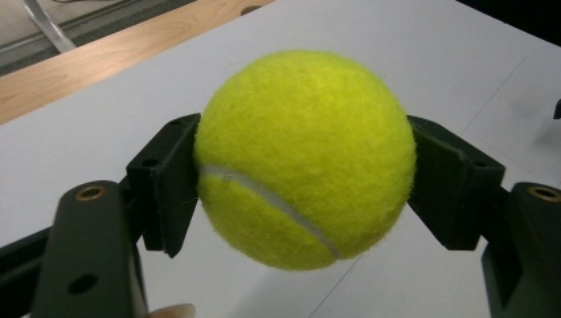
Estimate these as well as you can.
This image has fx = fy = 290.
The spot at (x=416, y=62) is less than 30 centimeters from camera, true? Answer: No
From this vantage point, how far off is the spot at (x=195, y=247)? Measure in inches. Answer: 8.4 inches
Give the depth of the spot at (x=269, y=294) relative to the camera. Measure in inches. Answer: 7.8 inches
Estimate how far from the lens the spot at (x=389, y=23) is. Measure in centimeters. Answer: 40.0 centimeters
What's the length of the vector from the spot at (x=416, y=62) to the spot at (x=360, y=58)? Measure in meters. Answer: 0.071 meters
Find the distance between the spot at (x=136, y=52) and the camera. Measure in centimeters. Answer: 36.2 centimeters
